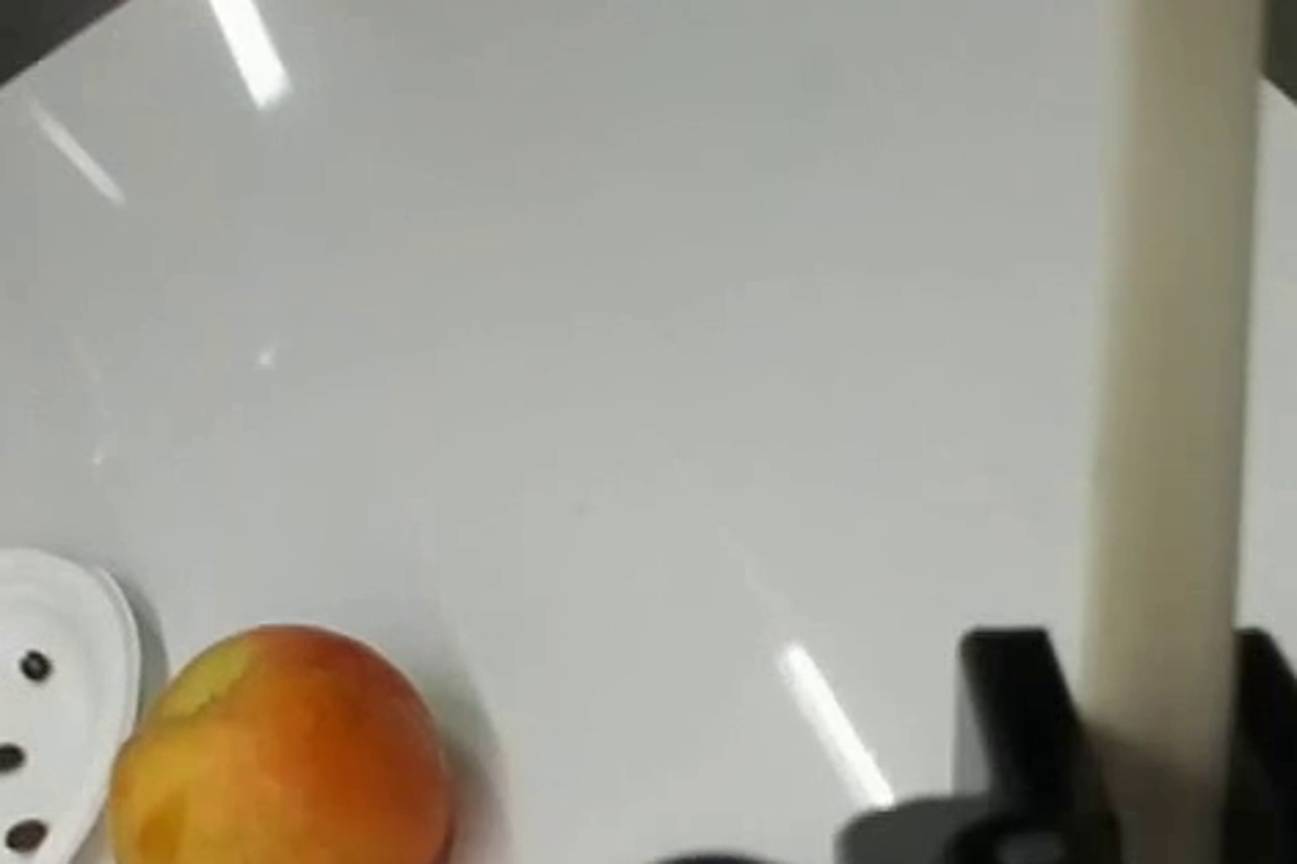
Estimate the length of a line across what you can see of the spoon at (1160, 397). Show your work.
Physical size ≈ 1.1 cm
Edge pixels: (1094, 394), (1248, 403)
Size in the image = √((1248 − 1094)² + (403 − 394)²) = 154 px
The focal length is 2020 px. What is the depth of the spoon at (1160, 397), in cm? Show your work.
Depth = focal length × physical size ÷ size in the image = 2020 × 1.1 ÷ 154 = 14.4 cm
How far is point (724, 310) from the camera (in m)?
0.54
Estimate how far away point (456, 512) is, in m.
0.54
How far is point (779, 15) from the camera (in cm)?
60.6
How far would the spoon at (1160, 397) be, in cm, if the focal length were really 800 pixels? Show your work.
Depth = focal length × physical size ÷ size in the image = 800 × 1.1 ÷ 154 = 5.7 cm
